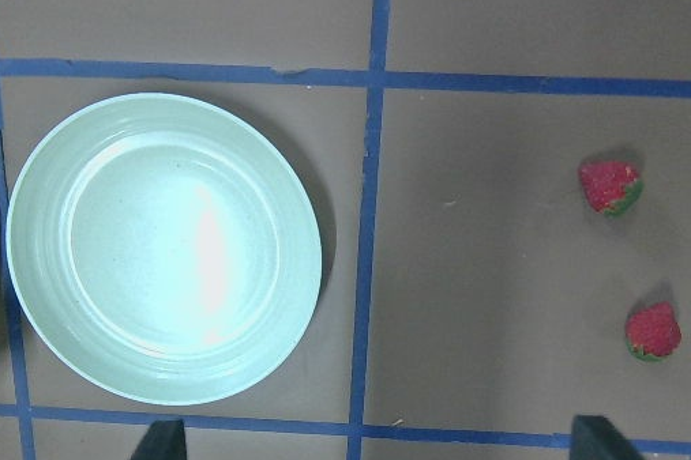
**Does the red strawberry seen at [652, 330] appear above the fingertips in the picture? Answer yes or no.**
yes

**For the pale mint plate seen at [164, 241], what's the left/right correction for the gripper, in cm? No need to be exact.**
left: 12 centimeters

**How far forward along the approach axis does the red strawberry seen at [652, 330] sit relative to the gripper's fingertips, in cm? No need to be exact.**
23 centimeters

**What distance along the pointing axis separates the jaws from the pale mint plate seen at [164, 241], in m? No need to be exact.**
0.25 meters

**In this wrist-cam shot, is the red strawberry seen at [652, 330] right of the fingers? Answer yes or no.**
yes

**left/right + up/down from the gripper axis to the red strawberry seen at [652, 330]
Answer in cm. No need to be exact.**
right: 18 centimeters, then down: 4 centimeters

